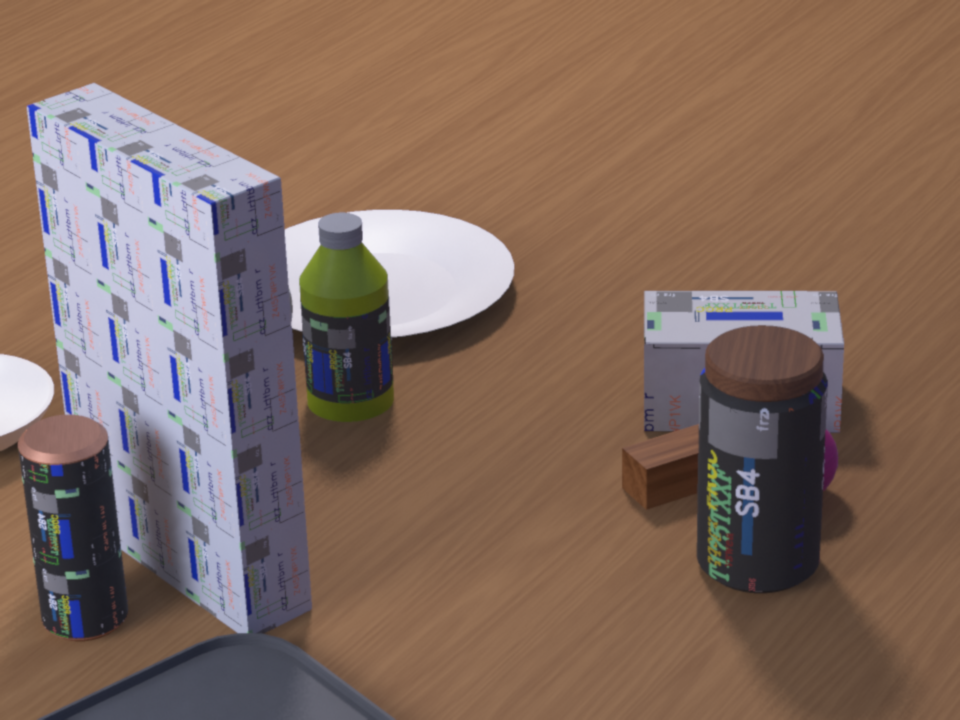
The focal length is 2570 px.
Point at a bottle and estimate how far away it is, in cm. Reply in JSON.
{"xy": [346, 325], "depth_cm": 174.3}
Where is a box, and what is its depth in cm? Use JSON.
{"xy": [179, 347], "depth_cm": 149.6}
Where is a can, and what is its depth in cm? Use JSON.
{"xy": [73, 527], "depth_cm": 151.8}
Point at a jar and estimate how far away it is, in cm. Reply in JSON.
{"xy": [761, 458], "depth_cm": 153.2}
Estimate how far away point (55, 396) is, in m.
1.82
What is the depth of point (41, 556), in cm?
153.6
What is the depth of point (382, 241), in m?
2.00
